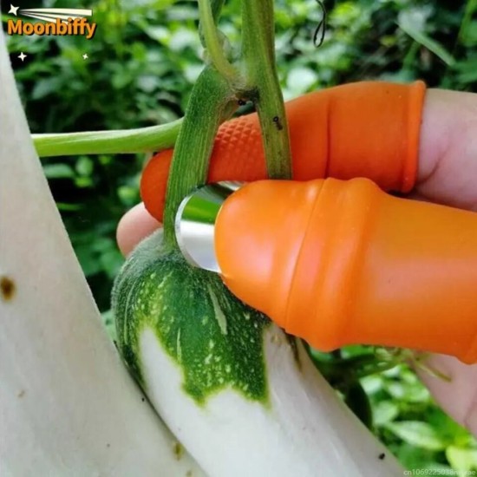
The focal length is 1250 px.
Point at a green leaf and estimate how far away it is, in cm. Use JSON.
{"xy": [417, 434], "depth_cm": 69.2}
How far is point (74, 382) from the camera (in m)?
0.41
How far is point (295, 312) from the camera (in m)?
0.39
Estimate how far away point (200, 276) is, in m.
0.43
